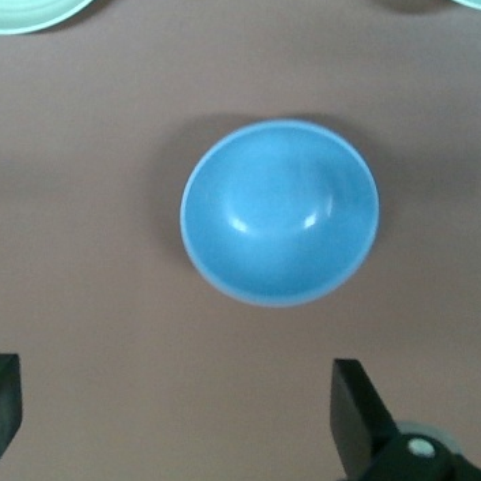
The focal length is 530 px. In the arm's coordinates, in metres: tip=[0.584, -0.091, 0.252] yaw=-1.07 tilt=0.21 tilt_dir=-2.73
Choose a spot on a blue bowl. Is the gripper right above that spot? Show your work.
Blue bowl: at (280, 202)
Spot straight below the gripper: (200, 184)
Error right in the image ≈ 0.059 m
Error up in the image ≈ -0.022 m
Image right, in the arm's axes = (cos(yaw), sin(yaw)) = (cos(-1.07), sin(-1.07)) = (0.480, -0.877)
Image up, in the arm's axes = (-sin(yaw), cos(yaw)) = (0.877, 0.480)
Move = error right · image right + error up · image up = 0.059 · (0.480, -0.877) + (-0.022) · (0.877, 0.480) = (0.009, -0.062) m
Goal = tip + move = (0.584, -0.091) + (0.009, -0.062) = (0.593, -0.153) m
Distance to move = √(0.009² + (-0.062)²) = 0.063 m
Lined up (within 0.02 m)? 0.063 ≥ 0.02, so no
